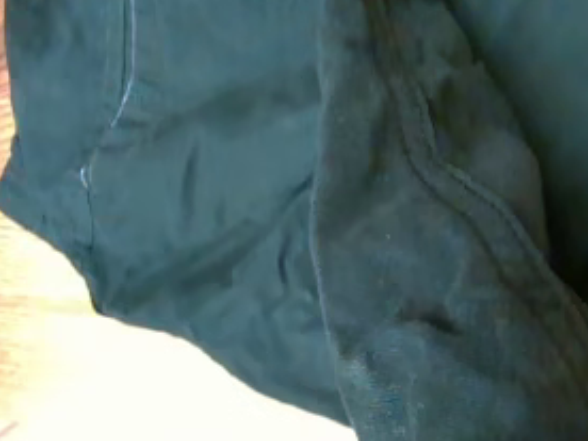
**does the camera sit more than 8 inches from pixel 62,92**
Yes.

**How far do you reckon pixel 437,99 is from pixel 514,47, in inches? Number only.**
2.3

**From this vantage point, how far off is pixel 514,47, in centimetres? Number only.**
28.2

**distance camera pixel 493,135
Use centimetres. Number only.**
26.3

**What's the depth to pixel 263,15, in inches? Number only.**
13.6

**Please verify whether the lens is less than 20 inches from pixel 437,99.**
Yes.

